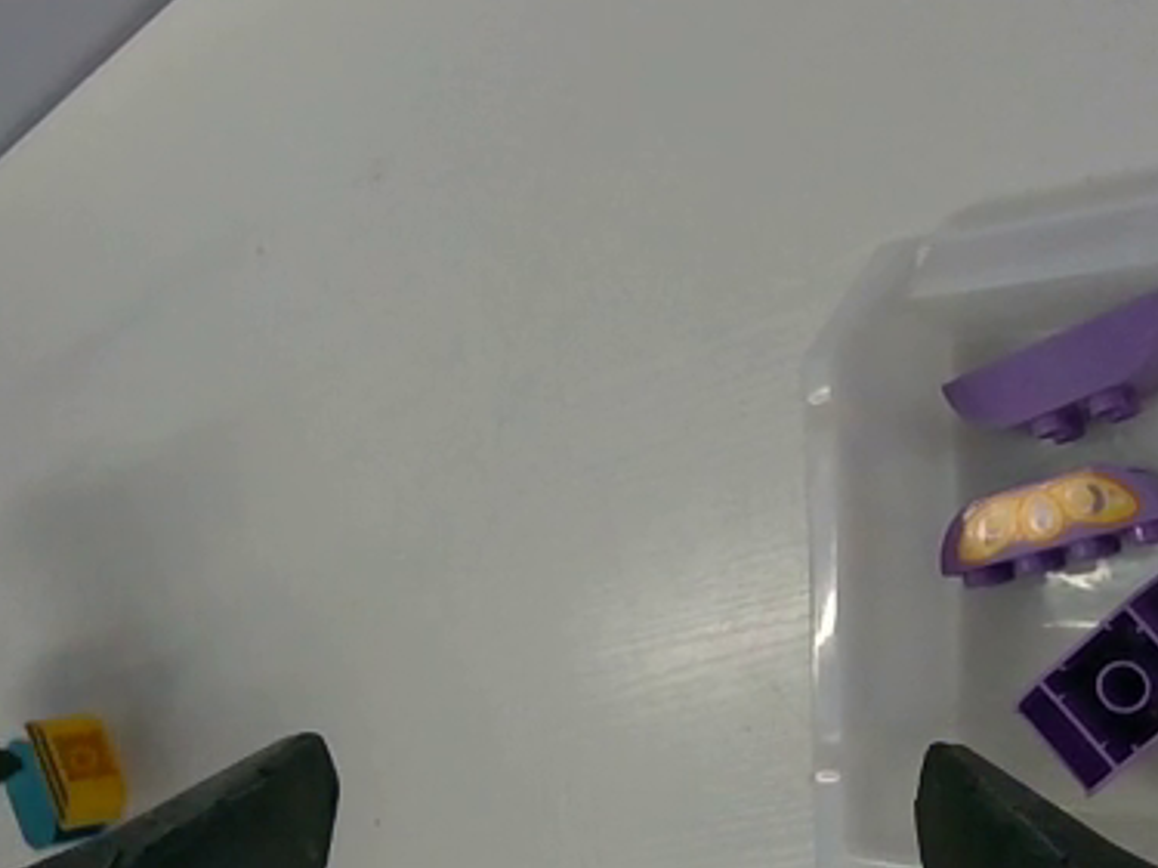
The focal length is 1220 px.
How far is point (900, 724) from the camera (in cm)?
33.8
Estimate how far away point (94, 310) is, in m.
0.636
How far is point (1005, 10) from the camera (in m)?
0.358
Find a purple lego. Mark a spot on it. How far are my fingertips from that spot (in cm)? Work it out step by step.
Where the fingertips would meet: at (620, 765), depth ≈ 14.9 cm
Purple lego: at (1103, 366), depth ≈ 31.5 cm
Ahead = object depth − fingertip depth = 31.5 − 14.9 = 16.6 cm
Right of the fingertips ≈ 12.0 cm
Down from the fingertips ≈ -8.3 cm
Straight-line distance = √(ahead² + right² + down²) = √(16.6² + 12.0² + (-8.3)²) = 22.1 cm
